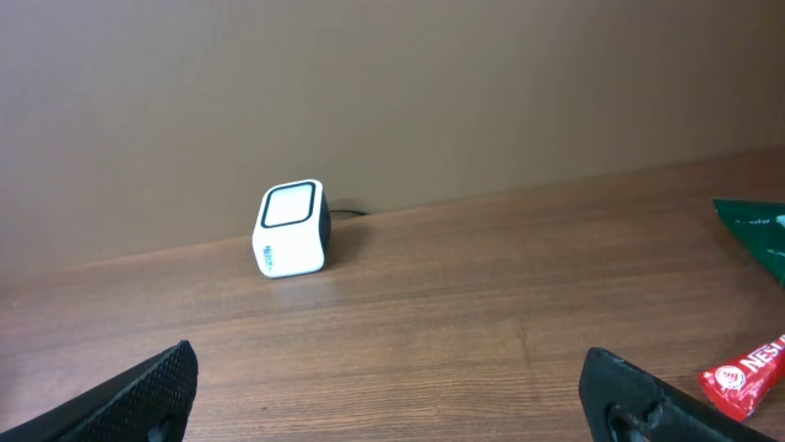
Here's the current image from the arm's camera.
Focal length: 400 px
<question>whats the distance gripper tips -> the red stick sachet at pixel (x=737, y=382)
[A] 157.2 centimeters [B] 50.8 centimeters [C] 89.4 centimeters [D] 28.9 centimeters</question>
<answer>[D] 28.9 centimeters</answer>
